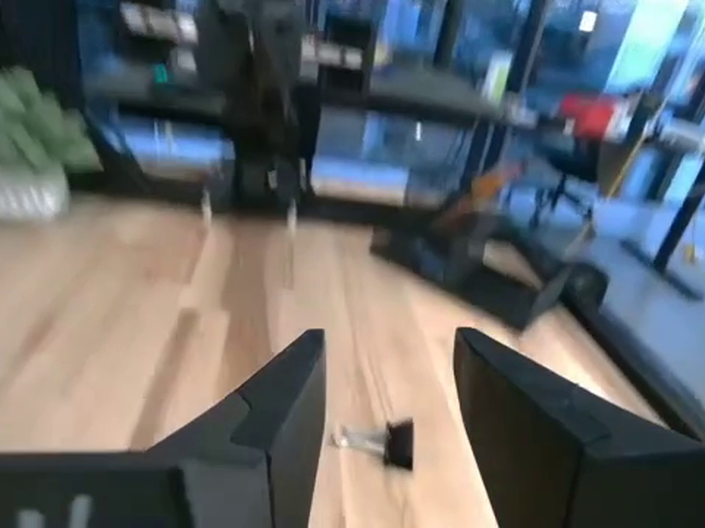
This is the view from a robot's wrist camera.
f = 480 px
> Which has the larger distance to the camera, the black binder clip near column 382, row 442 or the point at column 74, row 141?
The point at column 74, row 141.
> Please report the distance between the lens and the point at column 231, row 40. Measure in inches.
13.9 inches.
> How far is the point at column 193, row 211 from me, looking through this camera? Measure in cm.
59.7 centimeters.
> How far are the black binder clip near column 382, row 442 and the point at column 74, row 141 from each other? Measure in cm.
42.8 centimeters.
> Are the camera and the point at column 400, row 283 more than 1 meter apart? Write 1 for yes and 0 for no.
0
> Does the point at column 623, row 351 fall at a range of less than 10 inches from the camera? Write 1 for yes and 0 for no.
0
